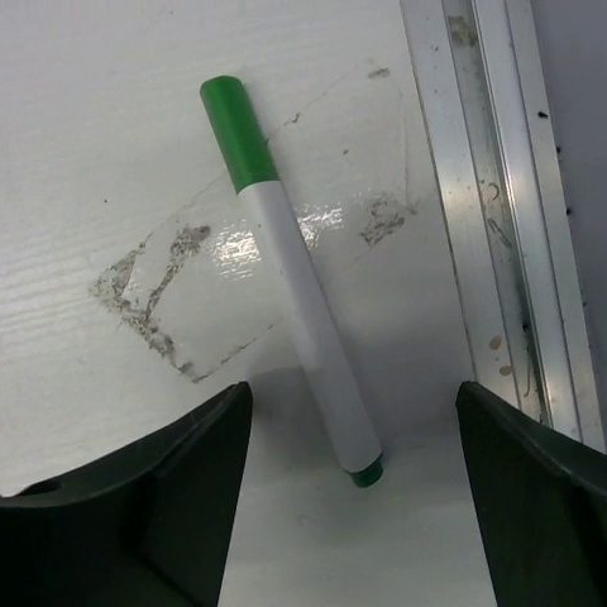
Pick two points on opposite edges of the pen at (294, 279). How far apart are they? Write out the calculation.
True span ≈ 12.8 cm
Opposite edges: (217, 77), (372, 484)
Span in pixels = √((372 - 217)² + (484 - 77)²) = 436 px
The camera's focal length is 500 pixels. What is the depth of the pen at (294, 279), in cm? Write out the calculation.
Distance = focal length · true span / span in pixels = 500 · 12.8 / 436 = 14.7 cm
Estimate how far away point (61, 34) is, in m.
0.144
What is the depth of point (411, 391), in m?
0.156
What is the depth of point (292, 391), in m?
0.156
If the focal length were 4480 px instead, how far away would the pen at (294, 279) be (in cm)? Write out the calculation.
Distance = focal length · true span / span in pixels = 4480 · 12.8 / 436 = 131.5 cm
